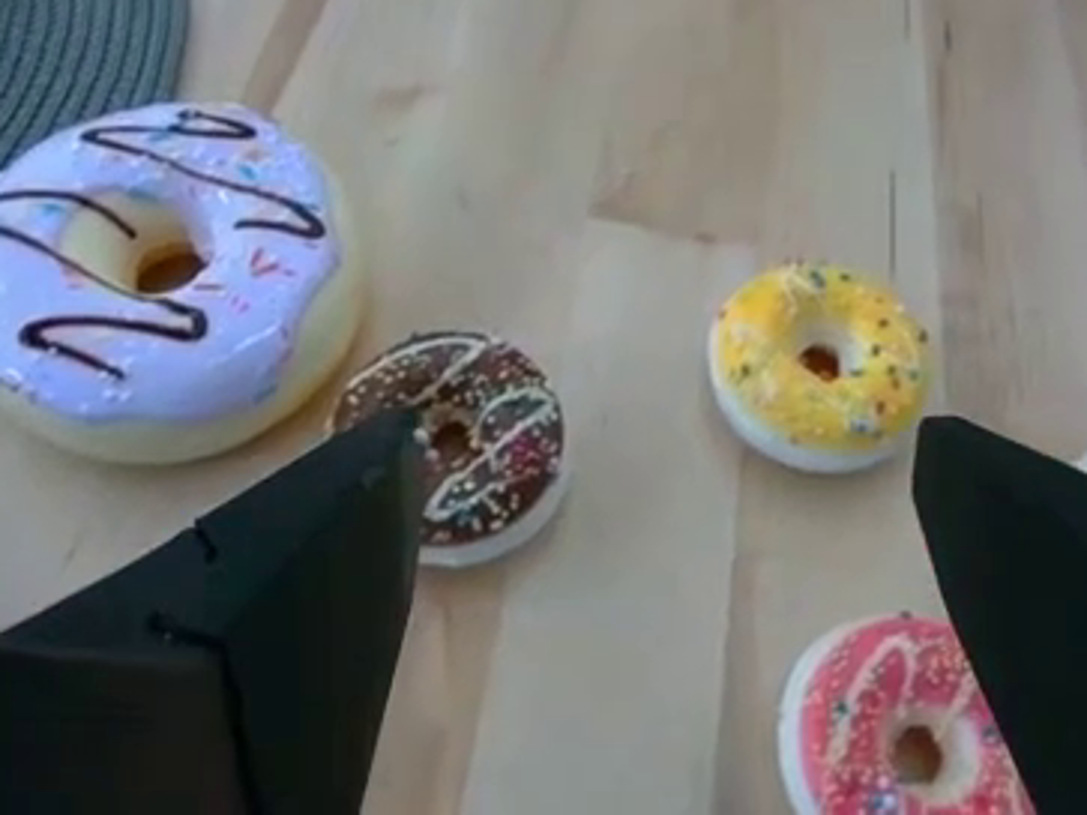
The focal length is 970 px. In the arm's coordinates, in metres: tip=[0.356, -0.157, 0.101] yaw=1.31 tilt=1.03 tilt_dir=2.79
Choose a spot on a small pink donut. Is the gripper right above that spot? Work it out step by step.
Small pink donut: at (905, 729)
Spot straight below the gripper: (579, 692)
Gap right in the image ≈ 0.057 m
Gap up in the image ≈ -0.008 m
Image right, in the arm's axes = (cos(yaw), sin(yaw)) = (cos(1.31), sin(1.31)) = (0.258, 0.966)
Image up, in the arm's axes = (-sin(yaw), cos(yaw)) = (-0.966, 0.258)
Move = gap right × image right + gap up × image up = 0.057 × (0.258, 0.966) + (-0.008) × (-0.966, 0.258) = (0.022, 0.053) m
Goal = tip + move = (0.356, -0.157) + (0.022, 0.053) = (0.378, -0.104) m
Distance to move = √(0.022² + 0.053²) = 0.057 m
Lined up (within 0.02 m)? 0.057 ≥ 0.02, so no
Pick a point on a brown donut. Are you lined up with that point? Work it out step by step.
Brown donut: at (477, 435)
Spot straight below the gripper: (579, 692)
Gap right in the image ≈ -0.024 m
Gap up in the image ≈ 0.042 m
Image right, in the arm's axes = (cos(yaw), sin(yaw)) = (cos(1.31), sin(1.31)) = (0.258, 0.966)
Image up, in the arm's axes = (-sin(yaw), cos(yaw)) = (-0.966, 0.258)
Move = gap right × image right + gap up × image up = -0.024 × (0.258, 0.966) + 0.042 × (-0.966, 0.258) = (-0.047, -0.012) m
Goal = tip + move = (0.356, -0.157) + (-0.047, -0.012) = (0.309, -0.169) m
Distance to move = √((-0.047)² + (-0.012)²) = 0.049 m
Lined up (within 0.02 m)? 0.049 ≥ 0.02, so no
